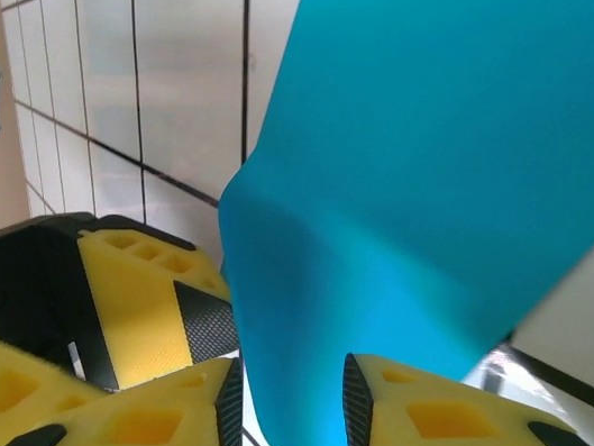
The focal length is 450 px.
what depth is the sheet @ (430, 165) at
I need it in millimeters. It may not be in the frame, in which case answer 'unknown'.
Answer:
Close to 102 mm.
